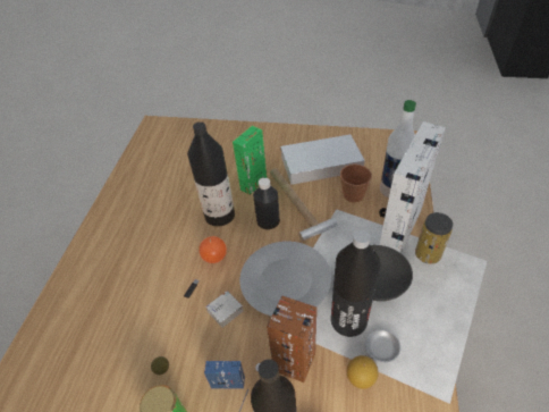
[request] Find the distance between the spot at pixel [218, 243] and the camera.
[reply] 110.0cm
[request] Can you tell how far the spot at pixel [245, 282] is from the camera?
[reply] 106.7cm
[request] What's the distance from my viewpoint to the spot at pixel [336, 304]?
[reply] 89.8cm
